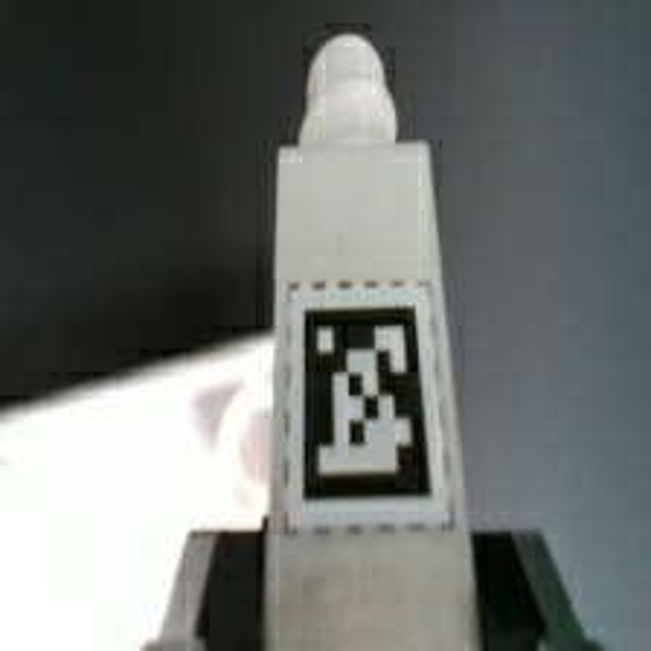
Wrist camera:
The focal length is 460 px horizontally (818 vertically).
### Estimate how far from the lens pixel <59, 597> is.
It's roughly 194 mm from the lens.

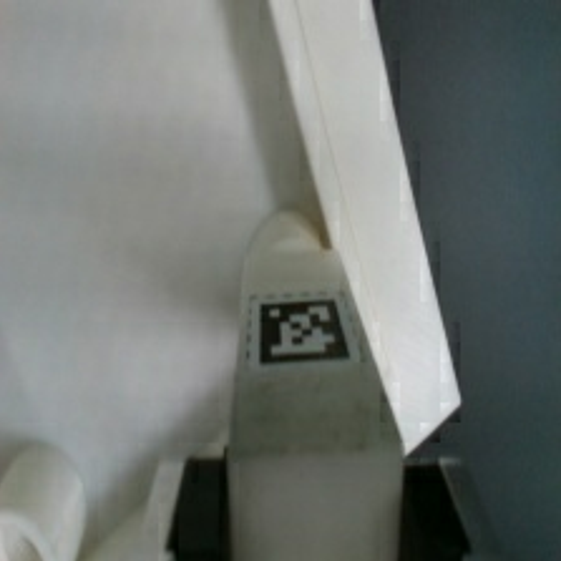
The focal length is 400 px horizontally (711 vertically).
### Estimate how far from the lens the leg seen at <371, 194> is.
It's roughly 131 mm from the lens.

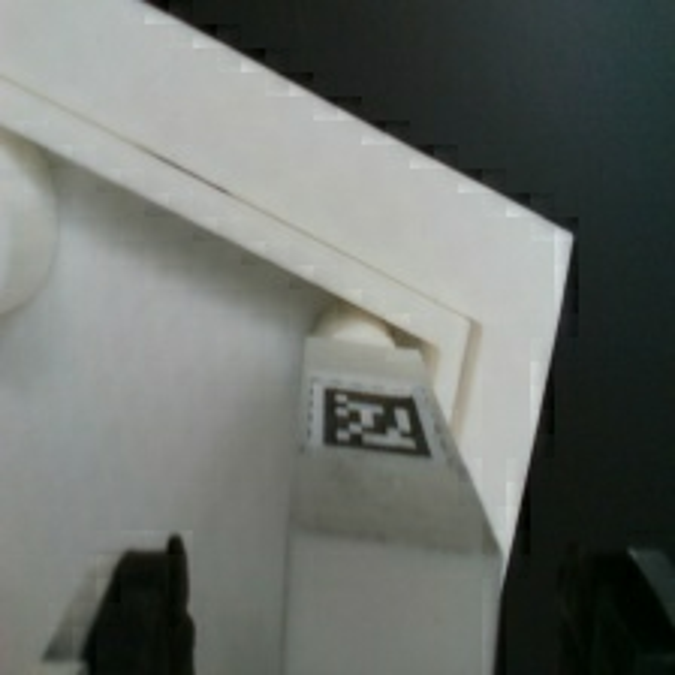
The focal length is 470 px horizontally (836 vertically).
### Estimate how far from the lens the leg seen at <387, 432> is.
It's roughly 96 mm from the lens.

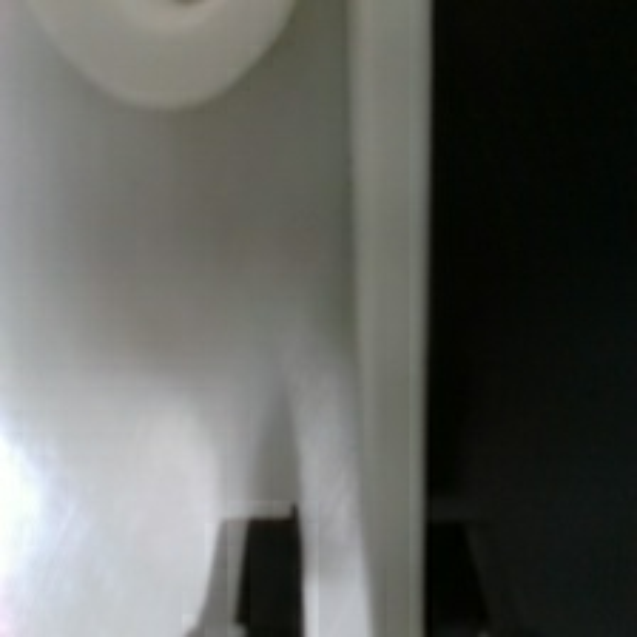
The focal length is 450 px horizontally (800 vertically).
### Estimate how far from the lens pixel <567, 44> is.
It's roughly 74 mm from the lens.

